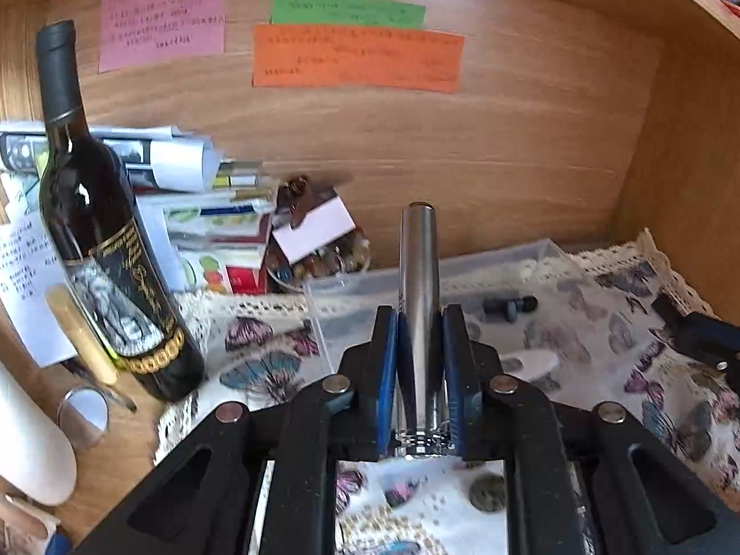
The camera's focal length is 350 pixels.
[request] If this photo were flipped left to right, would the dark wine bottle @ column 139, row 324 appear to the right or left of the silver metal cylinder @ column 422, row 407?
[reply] right
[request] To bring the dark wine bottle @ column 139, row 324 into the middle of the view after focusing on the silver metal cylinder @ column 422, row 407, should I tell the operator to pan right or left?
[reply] left
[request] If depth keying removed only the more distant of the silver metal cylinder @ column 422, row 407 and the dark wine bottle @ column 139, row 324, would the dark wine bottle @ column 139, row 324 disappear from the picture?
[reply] yes
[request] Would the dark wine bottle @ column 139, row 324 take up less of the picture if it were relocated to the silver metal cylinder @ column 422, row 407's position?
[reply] no
